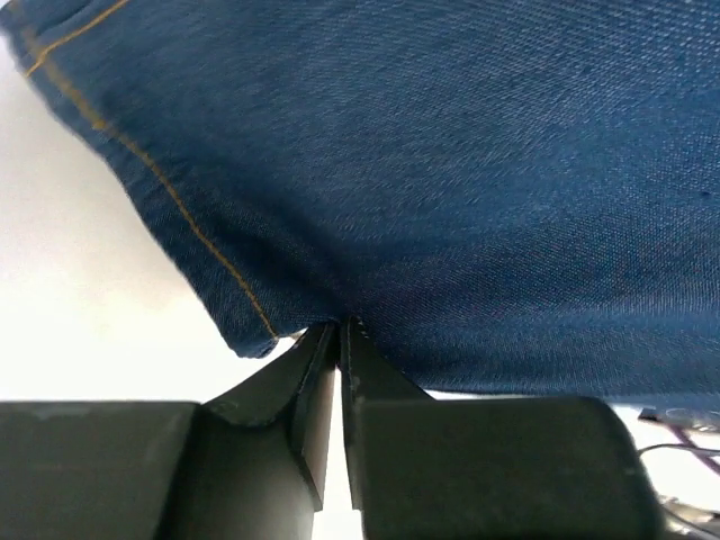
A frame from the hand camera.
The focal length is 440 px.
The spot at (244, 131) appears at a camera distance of 11.8 centimetres.
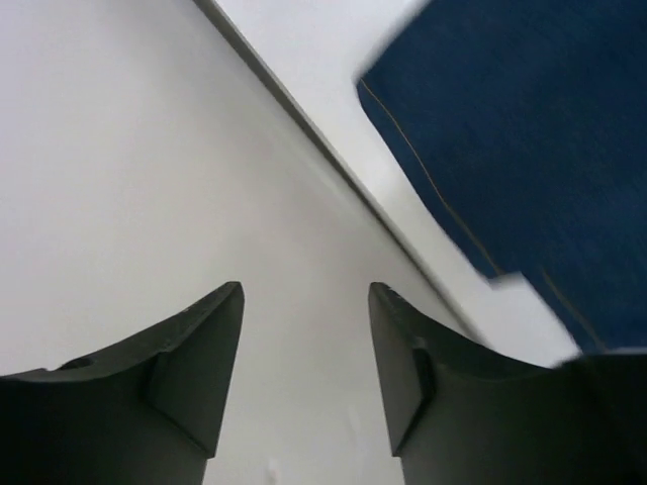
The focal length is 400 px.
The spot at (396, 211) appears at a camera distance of 29.2 centimetres.
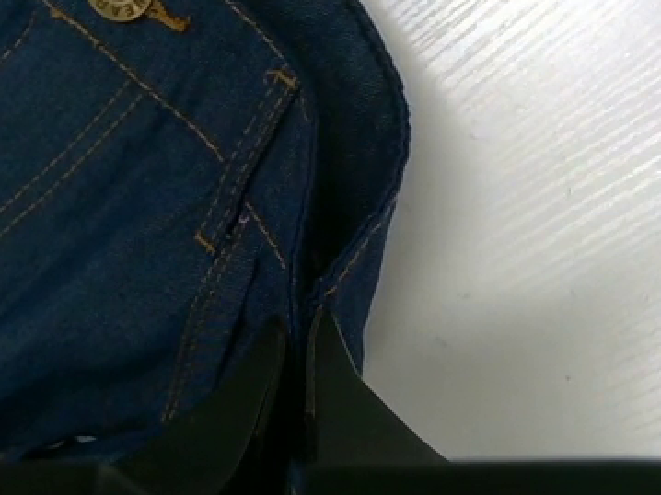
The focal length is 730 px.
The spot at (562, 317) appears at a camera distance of 21.5 centimetres.
